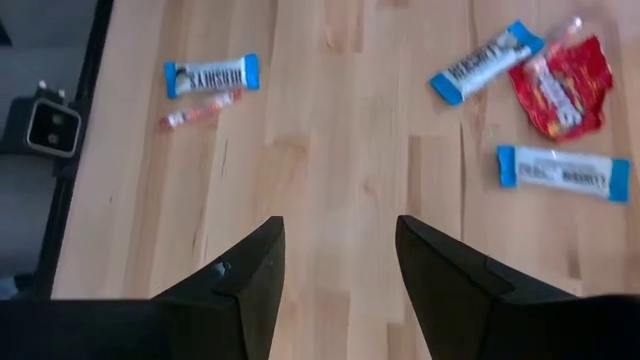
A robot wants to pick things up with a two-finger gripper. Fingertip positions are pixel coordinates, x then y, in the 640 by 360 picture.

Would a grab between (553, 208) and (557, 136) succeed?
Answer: Yes

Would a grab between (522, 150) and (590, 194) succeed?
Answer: No

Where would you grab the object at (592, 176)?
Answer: [[557, 203], [559, 143]]

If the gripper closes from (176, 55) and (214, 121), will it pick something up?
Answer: Yes

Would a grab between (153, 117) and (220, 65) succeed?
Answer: No

